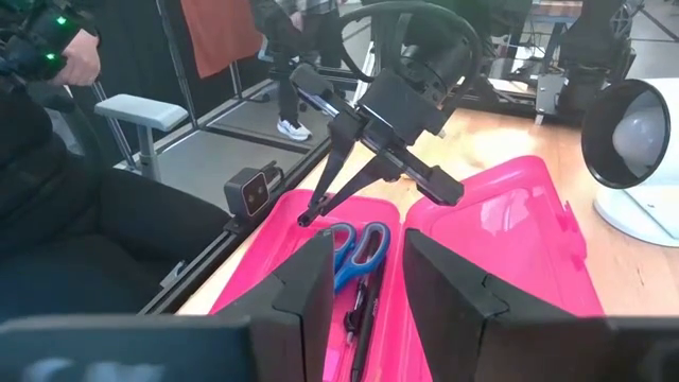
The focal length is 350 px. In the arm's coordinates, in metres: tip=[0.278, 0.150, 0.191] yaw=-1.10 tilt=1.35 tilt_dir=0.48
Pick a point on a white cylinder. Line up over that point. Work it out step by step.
White cylinder: pixel (637, 159)
Going straight down, the gripper lands: below the image
Offset right in the image ≈ 0.289 m
Offset up in the image ≈ 0.226 m
Image right, in the arm's axes = (cos(yaw), sin(yaw)) = (cos(-1.10), sin(-1.10)) = (0.454, -0.891)
Image up, in the arm's axes = (-sin(yaw), cos(yaw)) = (0.891, 0.454)
Move = offset right × image right + offset up × image up = 0.289 × (0.454, -0.891) + 0.226 × (0.891, 0.454) = (0.333, -0.155) m
Goal = tip + move = (0.278, 0.150) + (0.333, -0.155) = (0.611, -0.005) m
Length of the move = √(0.333² + (-0.155)²) = 0.367 m
Lined up before the move (within 0.02 m)? 0.367 ≥ 0.02, so no
